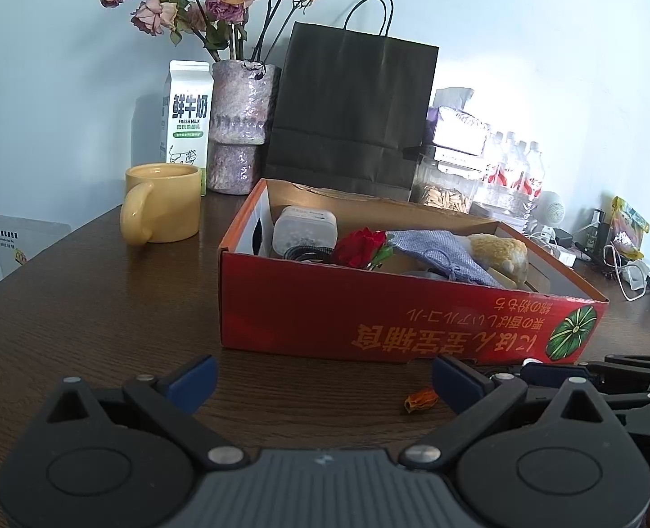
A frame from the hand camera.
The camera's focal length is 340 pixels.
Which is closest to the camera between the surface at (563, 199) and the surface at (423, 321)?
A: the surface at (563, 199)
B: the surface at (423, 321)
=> B: the surface at (423, 321)
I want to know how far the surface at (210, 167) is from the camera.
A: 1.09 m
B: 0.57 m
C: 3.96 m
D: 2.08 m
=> B: 0.57 m
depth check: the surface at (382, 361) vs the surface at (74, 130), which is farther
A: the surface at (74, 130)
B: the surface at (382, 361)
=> A: the surface at (74, 130)
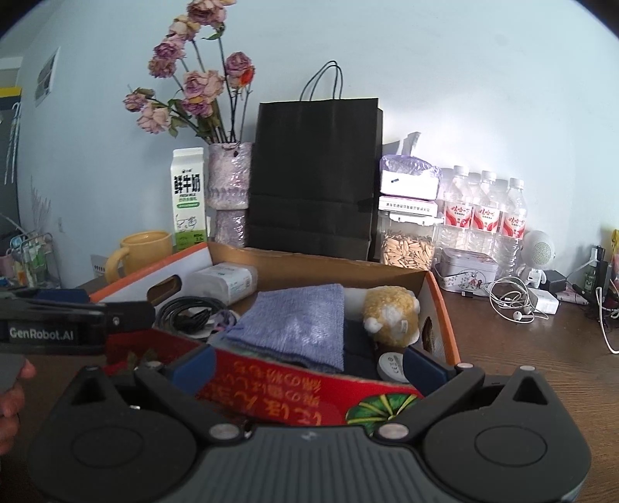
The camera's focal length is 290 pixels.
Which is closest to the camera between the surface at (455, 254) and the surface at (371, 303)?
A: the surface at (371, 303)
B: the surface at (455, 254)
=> A: the surface at (371, 303)
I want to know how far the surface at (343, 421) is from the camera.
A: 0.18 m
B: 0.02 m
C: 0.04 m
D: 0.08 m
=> A: 0.18 m
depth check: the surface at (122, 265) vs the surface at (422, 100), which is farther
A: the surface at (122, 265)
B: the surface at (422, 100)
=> B: the surface at (422, 100)
